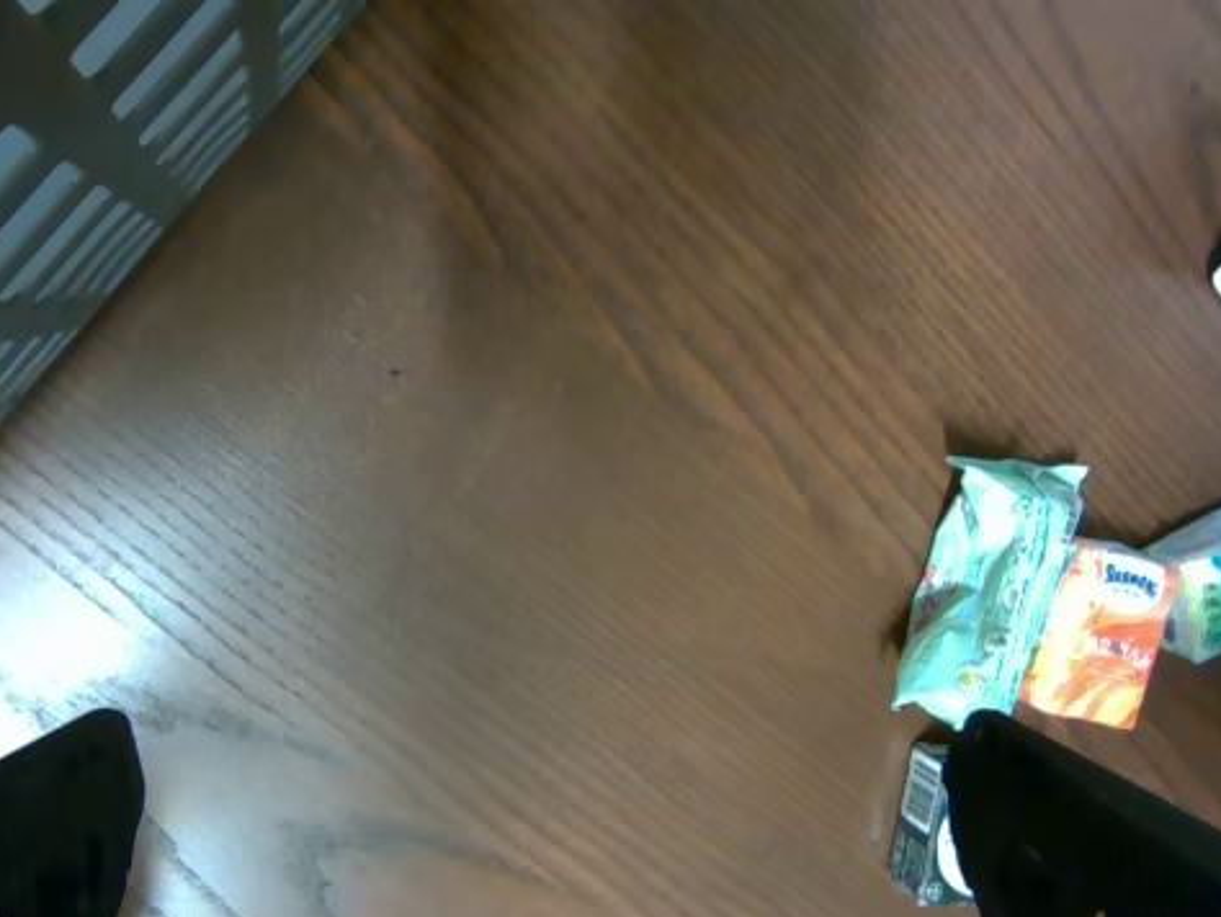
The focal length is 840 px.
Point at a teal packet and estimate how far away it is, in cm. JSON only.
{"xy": [998, 562], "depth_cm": 33.1}
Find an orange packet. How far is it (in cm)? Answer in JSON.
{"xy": [1116, 591], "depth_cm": 34.8}
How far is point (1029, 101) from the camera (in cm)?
34.3
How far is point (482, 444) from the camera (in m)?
0.307
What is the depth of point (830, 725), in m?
0.356
